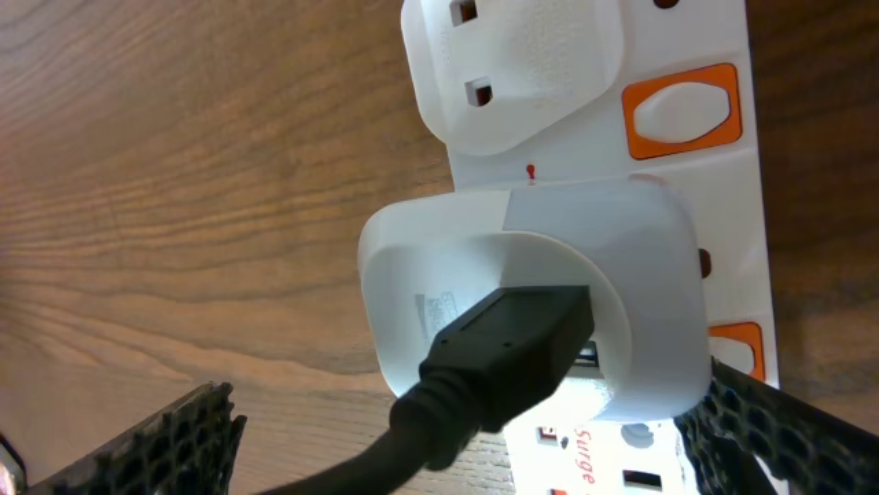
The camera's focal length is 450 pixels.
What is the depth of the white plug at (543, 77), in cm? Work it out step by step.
Real size ≈ 4.5 cm
Edge pixels: (412, 77), (615, 77)
Size in pixels = 615 − 412 = 203 px
Distance from the camera = focal length × real size ÷ size in pixels = 450 × 4.5 ÷ 203 = 10.0 cm
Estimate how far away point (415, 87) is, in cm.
10.6
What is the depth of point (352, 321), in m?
0.178
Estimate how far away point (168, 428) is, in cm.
7.6
